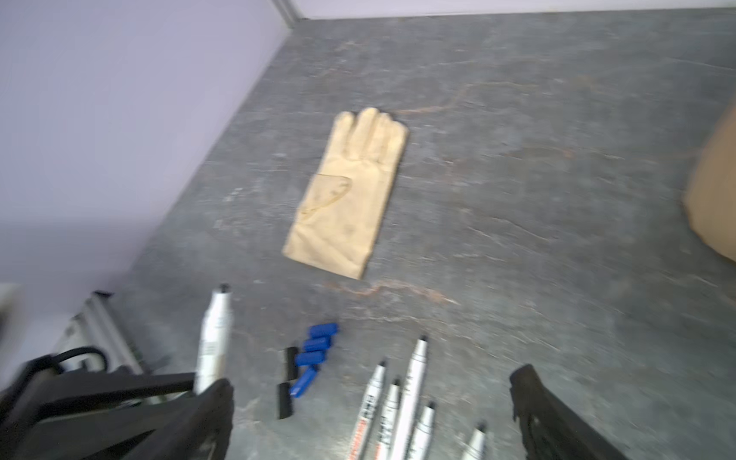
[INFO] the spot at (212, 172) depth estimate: 60.1 cm
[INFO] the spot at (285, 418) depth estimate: 33.7 cm
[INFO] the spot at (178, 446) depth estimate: 6.9 cm
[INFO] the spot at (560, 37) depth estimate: 37.6 cm
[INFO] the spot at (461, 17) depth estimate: 46.7 cm
